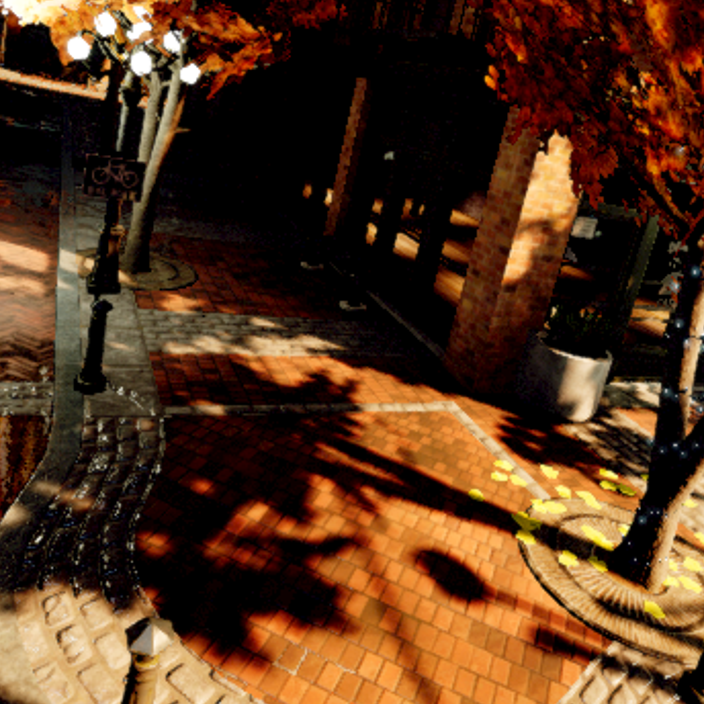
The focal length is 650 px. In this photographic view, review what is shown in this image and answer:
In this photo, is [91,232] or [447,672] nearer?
[447,672]

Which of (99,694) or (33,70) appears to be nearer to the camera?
(99,694)

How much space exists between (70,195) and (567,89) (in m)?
11.4

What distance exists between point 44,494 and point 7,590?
84 centimetres

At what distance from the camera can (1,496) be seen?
5195mm

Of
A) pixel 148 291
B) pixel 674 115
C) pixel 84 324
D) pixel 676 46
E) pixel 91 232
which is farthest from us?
pixel 91 232

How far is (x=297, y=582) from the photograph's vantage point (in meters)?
4.93

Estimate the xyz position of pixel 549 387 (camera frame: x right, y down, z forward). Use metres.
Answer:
(2.35, 0.38, 7.72)

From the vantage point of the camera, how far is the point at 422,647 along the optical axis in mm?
4615

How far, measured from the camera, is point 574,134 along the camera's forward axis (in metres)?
4.20

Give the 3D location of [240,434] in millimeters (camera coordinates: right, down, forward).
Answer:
(-992, 702, 6342)

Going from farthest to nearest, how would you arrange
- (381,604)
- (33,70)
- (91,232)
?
(33,70) → (91,232) → (381,604)

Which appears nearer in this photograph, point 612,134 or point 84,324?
point 612,134

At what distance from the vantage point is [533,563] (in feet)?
17.7

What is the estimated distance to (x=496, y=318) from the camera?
7.89 metres

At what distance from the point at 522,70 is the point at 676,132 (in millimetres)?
1209

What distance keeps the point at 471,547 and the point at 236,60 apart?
246 inches

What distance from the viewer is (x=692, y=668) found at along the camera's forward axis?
4724mm

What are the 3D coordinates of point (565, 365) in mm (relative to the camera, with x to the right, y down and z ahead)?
(2508, 122, 7561)

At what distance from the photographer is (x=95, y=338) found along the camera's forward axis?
20.6 feet

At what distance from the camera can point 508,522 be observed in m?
5.89

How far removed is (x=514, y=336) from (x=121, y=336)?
463cm

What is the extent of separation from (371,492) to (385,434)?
1059 mm
